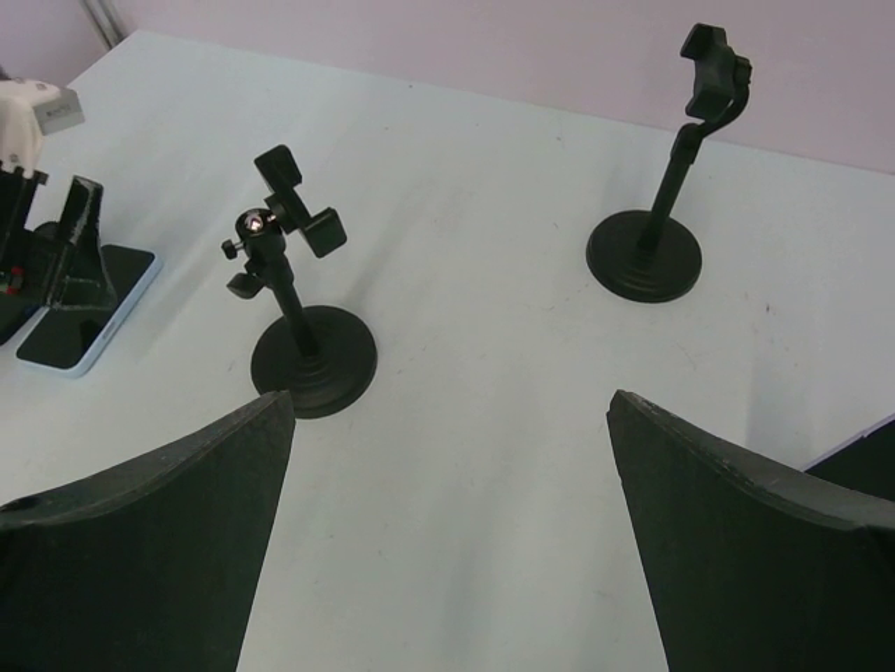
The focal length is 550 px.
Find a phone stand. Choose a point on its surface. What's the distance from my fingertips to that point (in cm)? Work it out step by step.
Where the fingertips would meet: pixel (449, 402), depth ~ 14.9 cm
Phone stand: pixel (645, 255), depth ~ 53.4 cm
Ahead = object depth - fingertip depth = 53.4 - 14.9 = 38.5 cm
Right of the fingertips ~ 18.9 cm
Down from the fingertips ~ -9.9 cm
Straight-line distance = sqrt(ahead**2 + right**2 + down**2) = sqrt(38.5**2 + 18.9**2 + (-9.9)**2) = 44.0 cm
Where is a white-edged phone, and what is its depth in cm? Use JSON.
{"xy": [66, 342], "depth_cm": 50.4}
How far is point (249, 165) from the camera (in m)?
0.64
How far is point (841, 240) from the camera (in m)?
0.56
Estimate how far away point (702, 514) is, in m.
0.09
